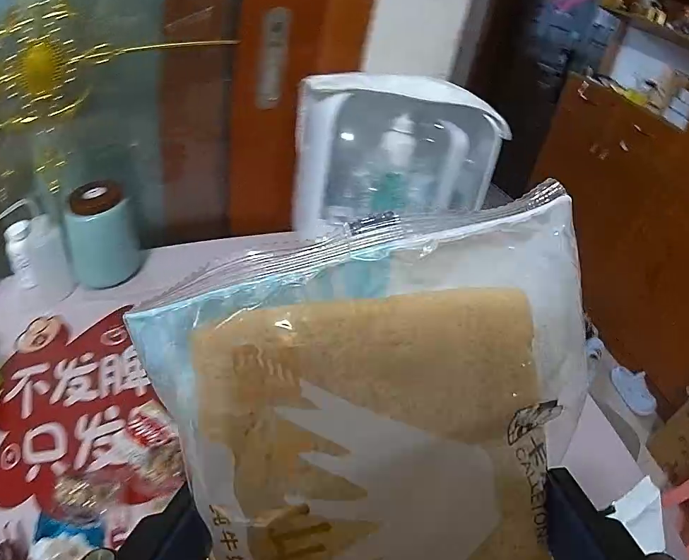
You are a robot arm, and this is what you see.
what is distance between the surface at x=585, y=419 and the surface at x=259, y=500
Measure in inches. Approx. 21.8 inches
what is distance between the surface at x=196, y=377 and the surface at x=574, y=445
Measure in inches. Approx. 20.6 inches
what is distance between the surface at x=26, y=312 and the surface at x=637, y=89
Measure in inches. Approx. 90.1 inches
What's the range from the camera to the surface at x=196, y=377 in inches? Approx. 3.8 inches
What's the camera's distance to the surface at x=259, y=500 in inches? Approx. 3.4 inches
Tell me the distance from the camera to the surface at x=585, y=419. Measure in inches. Approx. 19.7 inches
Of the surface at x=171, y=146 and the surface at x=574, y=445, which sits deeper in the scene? The surface at x=171, y=146
